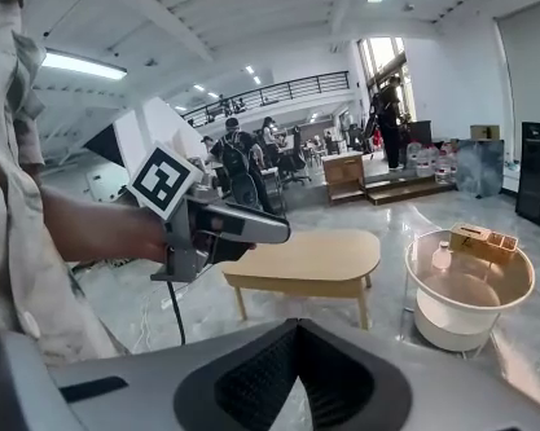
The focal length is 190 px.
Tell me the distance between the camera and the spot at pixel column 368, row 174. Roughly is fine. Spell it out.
three hundred twenty-nine centimetres
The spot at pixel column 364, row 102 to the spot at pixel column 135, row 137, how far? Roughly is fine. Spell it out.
seven hundred forty-seven centimetres
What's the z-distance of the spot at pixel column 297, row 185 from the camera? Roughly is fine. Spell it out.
three hundred eighty-six centimetres
